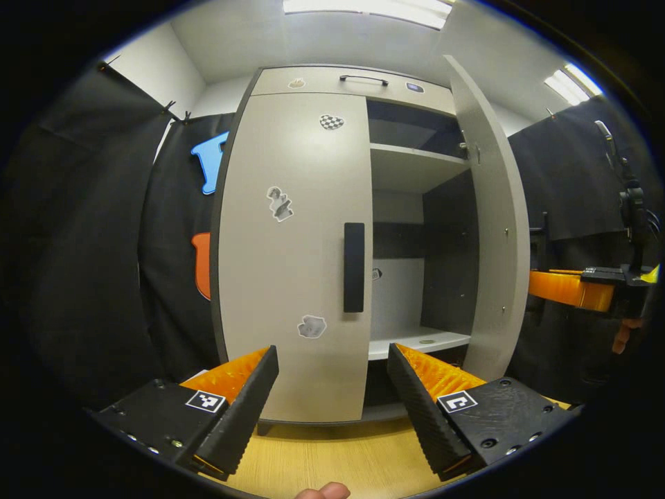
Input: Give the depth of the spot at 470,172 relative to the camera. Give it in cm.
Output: 39.7 centimetres.
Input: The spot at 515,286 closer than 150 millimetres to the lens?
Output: Nope.
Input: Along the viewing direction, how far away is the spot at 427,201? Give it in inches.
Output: 24.7 inches.
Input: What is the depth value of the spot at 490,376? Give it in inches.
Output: 11.1 inches.
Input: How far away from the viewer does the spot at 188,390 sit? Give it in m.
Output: 0.063 metres.
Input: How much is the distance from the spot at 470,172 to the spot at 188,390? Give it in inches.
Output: 22.2 inches.
